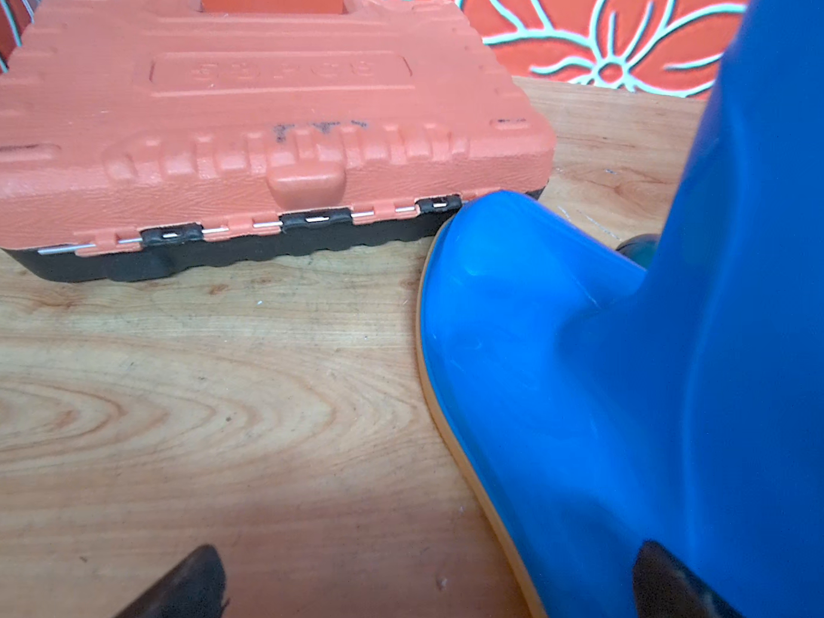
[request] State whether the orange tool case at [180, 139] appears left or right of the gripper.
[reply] left
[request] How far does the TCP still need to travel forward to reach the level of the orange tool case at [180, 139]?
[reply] 13 centimeters
